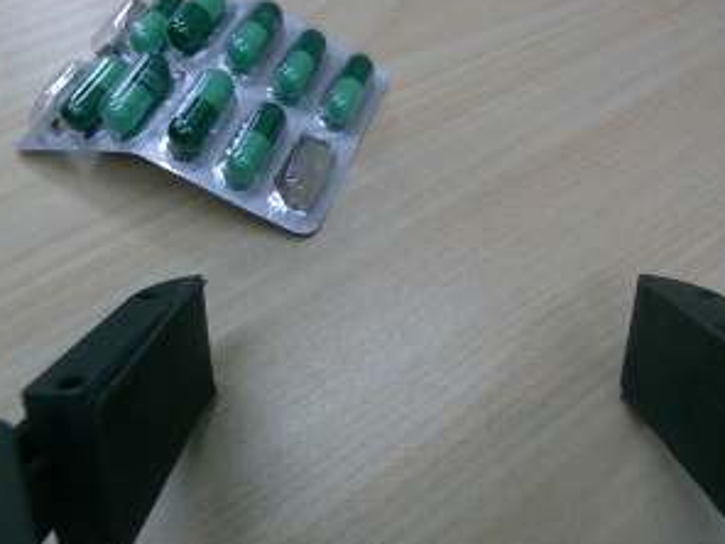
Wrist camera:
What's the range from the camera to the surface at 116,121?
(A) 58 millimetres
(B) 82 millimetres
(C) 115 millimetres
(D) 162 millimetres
C
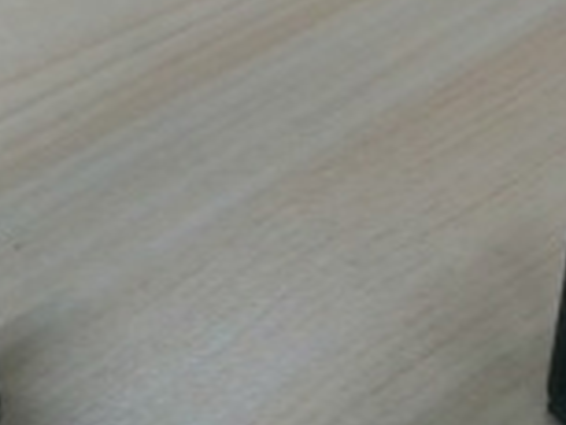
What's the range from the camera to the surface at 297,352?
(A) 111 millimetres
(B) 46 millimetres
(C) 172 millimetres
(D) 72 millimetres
A
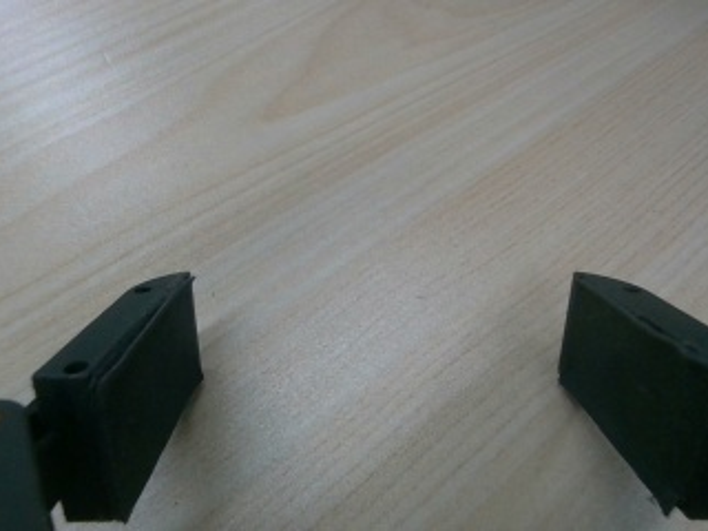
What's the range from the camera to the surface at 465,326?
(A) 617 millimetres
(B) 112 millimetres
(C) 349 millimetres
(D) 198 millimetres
B
